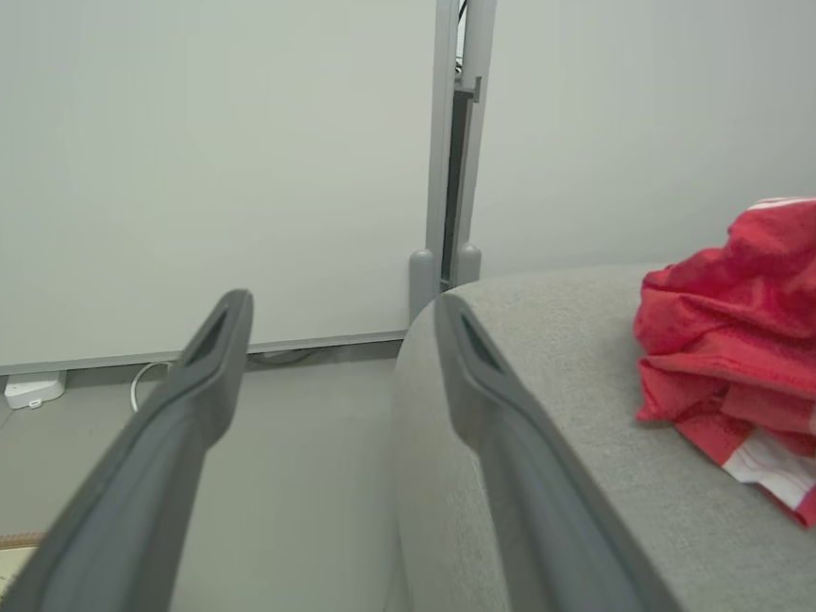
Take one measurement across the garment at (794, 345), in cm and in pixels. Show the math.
True span ≈ 15.8 cm
Endpoints: (794, 198), (794, 516)
Apparent span = 516 - 198 = 318 px
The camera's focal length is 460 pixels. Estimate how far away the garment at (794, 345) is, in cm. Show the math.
Depth = focal length * true span / apparent span = 460 * 15.8 / 318 = 22.9 cm
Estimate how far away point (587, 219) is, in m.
0.75
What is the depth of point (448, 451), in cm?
32.8
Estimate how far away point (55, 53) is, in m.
0.57
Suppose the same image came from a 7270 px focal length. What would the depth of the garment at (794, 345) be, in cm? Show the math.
Depth = focal length * true span / apparent span = 7270 * 15.8 / 318 = 361.2 cm
